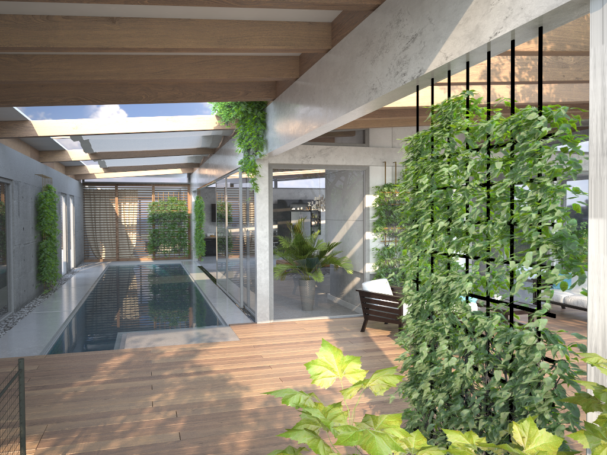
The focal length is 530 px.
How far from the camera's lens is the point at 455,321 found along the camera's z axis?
3.27 meters

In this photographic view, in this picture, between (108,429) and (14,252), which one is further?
(14,252)

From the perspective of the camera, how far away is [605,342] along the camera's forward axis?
7.04ft

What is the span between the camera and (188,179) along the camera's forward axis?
2148cm

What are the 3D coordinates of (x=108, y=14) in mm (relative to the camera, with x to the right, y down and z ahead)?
(-1667, -1819, 4487)

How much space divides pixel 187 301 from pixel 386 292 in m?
4.99

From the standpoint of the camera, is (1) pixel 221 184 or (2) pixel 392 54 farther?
(1) pixel 221 184

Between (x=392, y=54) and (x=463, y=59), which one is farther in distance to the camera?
(x=392, y=54)

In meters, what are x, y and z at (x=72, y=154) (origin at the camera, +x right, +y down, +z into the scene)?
(-5.67, -1.79, 12.89)

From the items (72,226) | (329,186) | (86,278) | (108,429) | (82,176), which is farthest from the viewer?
(82,176)

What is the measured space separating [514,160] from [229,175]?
907 centimetres

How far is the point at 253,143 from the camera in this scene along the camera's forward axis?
25.6 ft

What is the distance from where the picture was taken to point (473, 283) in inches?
121

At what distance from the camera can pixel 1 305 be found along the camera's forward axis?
9.11 metres

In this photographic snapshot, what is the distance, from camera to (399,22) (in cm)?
371

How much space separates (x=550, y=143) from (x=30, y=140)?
10595 mm

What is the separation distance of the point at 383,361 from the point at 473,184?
397 cm

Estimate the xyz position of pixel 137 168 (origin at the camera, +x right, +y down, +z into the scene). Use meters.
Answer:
(-5.47, -1.95, 17.35)

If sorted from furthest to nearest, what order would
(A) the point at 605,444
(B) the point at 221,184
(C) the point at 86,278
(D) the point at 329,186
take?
(C) the point at 86,278 > (B) the point at 221,184 > (D) the point at 329,186 > (A) the point at 605,444

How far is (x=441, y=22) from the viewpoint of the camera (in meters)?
3.18

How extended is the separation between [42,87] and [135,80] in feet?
5.16

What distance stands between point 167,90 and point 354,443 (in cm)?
653

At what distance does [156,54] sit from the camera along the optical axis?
5.73 metres
